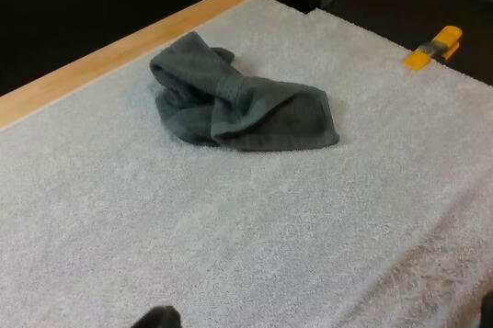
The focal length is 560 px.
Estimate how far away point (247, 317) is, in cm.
41.9
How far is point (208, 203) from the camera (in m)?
0.491
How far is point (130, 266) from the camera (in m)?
0.441
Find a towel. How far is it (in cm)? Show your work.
Pixel: (213, 107)
Edges: (151, 68), (321, 147)
Span in pixels = √((321 − 151)² + (147 − 68)²) = 187 px
True span ≈ 19.4 cm
Depth = focal length × true span / span in pixels = 560 × 19.4 / 187 = 58.1 cm
